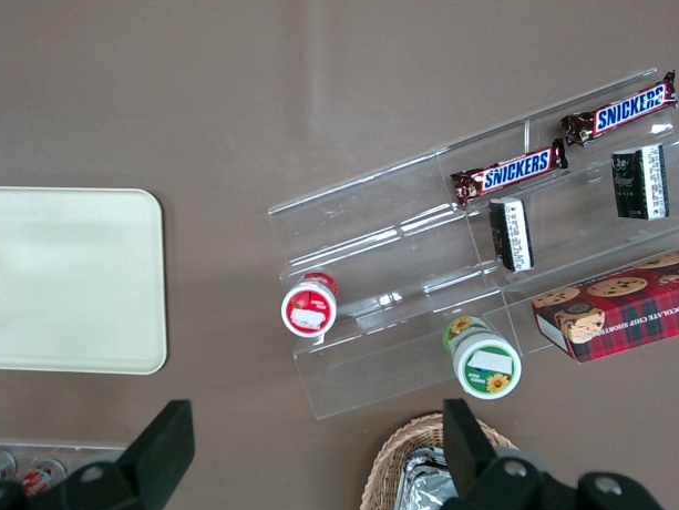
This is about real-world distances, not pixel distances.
Distance of the spot at (495, 471) relative to the spot at (572, 110)?
Answer: 533 mm.
In this photo, does the spot at (307, 129) lie less than 1000 mm from the point the shot was taken from? Return a boolean.
Answer: True
which of the spot at (228, 90) and the spot at (495, 471) does the camera see from farther away
Answer: The spot at (228, 90).
Is the spot at (105, 376) nearer the camera than the spot at (572, 110), or is it the reverse?
Answer: The spot at (572, 110).
what is distance between the spot at (222, 170) and the spot at (307, 129)
Answer: 122 mm.
Along the viewing direction, how far away is the spot at (92, 283)?
Answer: 609 mm.
